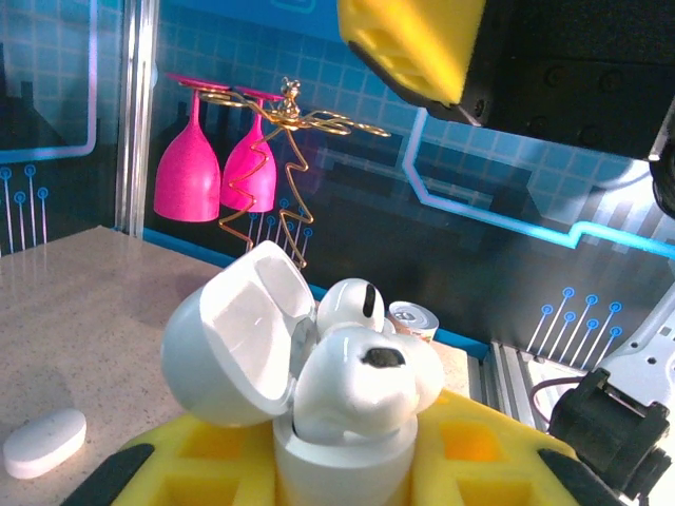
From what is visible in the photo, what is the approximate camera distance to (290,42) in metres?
0.652

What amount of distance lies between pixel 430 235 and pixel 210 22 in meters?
0.509

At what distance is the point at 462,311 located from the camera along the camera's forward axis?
718mm

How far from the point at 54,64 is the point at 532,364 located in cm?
87.0

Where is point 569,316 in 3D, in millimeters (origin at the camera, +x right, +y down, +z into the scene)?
(384, 107, 675)

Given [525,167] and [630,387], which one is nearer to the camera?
[630,387]

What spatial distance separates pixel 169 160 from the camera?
1.652ft

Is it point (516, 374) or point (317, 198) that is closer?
point (516, 374)

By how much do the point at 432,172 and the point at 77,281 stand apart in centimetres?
56.1

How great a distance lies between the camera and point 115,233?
0.761 meters

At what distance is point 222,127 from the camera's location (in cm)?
72.8

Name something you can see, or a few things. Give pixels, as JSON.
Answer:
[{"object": "earbuds", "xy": [368, 369]}, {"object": "case", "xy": [343, 465]}]

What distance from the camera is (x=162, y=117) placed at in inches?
29.43

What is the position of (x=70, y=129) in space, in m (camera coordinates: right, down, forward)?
(-0.426, -0.197, 0.648)

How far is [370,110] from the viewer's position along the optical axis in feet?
2.144

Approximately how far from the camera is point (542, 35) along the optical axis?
0.130 m

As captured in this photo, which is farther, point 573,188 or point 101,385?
point 573,188

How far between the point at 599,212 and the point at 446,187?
0.755 ft
